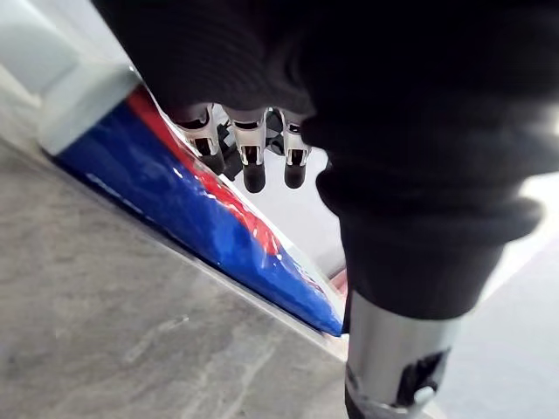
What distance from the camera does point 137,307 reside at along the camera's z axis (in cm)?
8.2

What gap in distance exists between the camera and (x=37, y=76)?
7.3 cm

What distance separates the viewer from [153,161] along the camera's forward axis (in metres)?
0.080

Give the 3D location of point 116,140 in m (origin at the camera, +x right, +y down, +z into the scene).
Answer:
(-0.047, -0.021, 0.072)

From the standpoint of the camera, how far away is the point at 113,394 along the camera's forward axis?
9.4 cm

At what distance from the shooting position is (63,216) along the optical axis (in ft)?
0.208

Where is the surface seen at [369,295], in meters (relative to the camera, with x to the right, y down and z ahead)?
(0.022, 0.021, 0.072)

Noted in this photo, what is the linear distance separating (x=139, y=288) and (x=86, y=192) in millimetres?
32

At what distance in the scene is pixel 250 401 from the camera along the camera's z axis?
0.135m

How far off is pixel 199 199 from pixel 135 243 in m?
0.025

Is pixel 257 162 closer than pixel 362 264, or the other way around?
pixel 362 264

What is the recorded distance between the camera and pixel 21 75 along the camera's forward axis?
0.234ft

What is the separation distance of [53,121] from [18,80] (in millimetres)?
25

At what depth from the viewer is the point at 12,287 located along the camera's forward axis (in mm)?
64

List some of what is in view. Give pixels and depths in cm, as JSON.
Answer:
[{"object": "tube", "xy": [175, 205], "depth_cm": 8.4}]

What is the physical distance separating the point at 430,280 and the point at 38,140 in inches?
3.87

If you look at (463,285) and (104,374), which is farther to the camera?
(104,374)

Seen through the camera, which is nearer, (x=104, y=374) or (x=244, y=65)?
(x=244, y=65)
